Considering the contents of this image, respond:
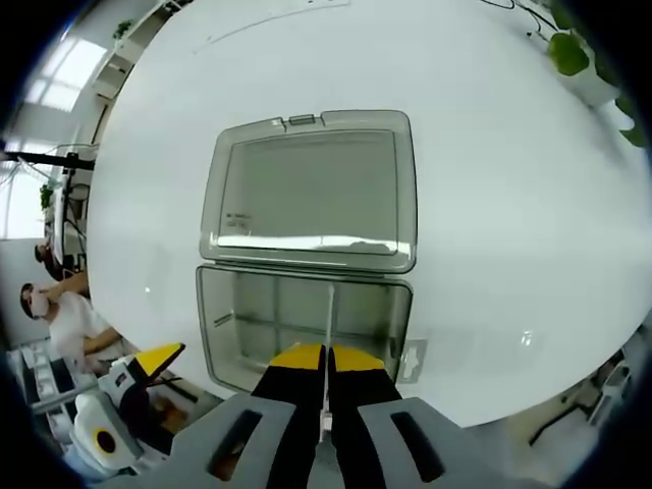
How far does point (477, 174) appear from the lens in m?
0.144

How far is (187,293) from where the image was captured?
0.693 ft

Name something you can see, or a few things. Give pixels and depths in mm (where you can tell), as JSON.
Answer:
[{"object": "open plastic box", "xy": [306, 307], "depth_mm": 179}, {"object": "lid", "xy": [311, 184], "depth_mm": 149}, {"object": "clear divider", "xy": [330, 322]}]

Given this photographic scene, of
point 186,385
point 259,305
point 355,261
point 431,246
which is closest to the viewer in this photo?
point 355,261

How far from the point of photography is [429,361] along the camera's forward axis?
6.27 inches

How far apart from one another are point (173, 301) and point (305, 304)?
0.598 ft

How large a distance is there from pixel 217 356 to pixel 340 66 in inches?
12.22

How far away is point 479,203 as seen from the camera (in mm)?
146

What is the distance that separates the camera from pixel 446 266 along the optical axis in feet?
0.508

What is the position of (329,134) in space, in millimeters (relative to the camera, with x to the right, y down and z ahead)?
(2, -85, 145)

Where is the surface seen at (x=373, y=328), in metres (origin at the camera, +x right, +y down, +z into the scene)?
(0.038, 0.066, 0.167)

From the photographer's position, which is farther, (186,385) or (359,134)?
(186,385)

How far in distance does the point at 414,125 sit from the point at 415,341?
0.171 metres

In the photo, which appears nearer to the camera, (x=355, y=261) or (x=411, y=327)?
(x=355, y=261)

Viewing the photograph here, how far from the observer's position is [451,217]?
0.500 ft

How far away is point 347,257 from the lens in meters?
0.138

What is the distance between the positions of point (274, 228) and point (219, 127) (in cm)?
15.5

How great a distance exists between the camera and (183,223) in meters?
0.209
